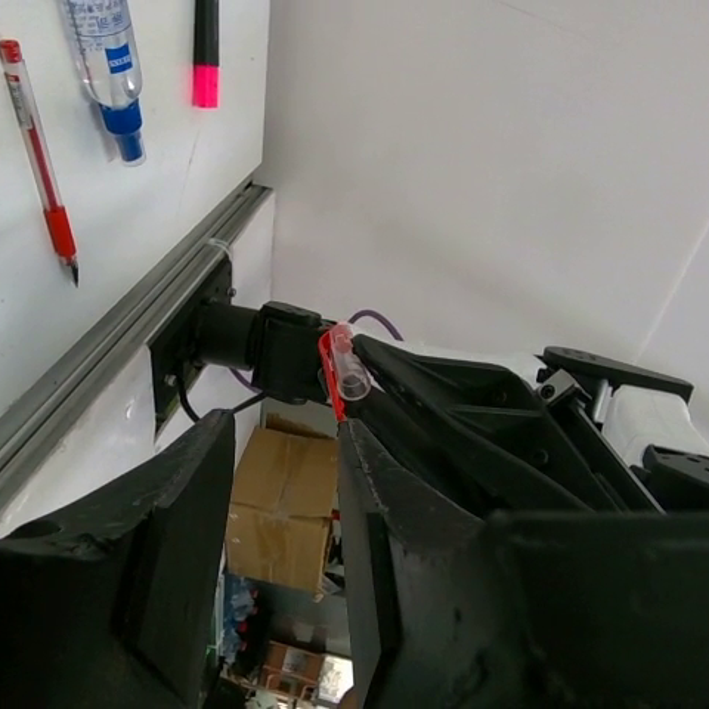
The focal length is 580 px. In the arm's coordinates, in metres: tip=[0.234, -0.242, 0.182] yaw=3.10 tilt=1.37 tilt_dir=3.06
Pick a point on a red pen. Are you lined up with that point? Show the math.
Red pen: at (37, 155)
Spot straight below the gripper: left of the picture
Gap right in the picture ≈ 0.153 m
Gap up in the picture ≈ -0.042 m
Picture right, in the arm's axes = (cos(yaw), sin(yaw)) = (cos(3.10), sin(3.10)) = (-0.999, 0.042)
Picture up, in the arm's axes = (-sin(yaw), cos(yaw)) = (-0.042, -0.999)
Move = gap right × picture right + gap up × picture up = 0.153 × (-0.999, 0.042) + (-0.042) × (-0.042, -0.999) = (-0.151, 0.048) m
Goal = tip + move = (0.234, -0.242) + (-0.151, 0.048) = (0.083, -0.194) m
Distance to move = √((-0.151)² + 0.048²) = 0.158 m
Lined up (within 0.02 m)? 0.158 ≥ 0.02, so no
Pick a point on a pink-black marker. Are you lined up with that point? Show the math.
Pink-black marker: at (206, 52)
Spot straight below the gripper: left of the picture
Gap right in the picture ≈ 0.372 m
Gap up in the picture ≈ -0.089 m
Picture right, in the arm's axes = (cos(yaw), sin(yaw)) = (cos(3.10), sin(3.10)) = (-0.999, 0.042)
Picture up, in the arm's axes = (-sin(yaw), cos(yaw)) = (-0.042, -0.999)
Move = gap right × picture right + gap up × picture up = 0.372 × (-0.999, 0.042) + (-0.089) × (-0.042, -0.999) = (-0.368, 0.105) m
Goal = tip + move = (0.234, -0.242) + (-0.368, 0.105) = (-0.134, -0.137) m
Distance to move = √((-0.368)² + 0.105²) = 0.383 m
Lined up (within 0.02 m)? 0.383 ≥ 0.02, so no
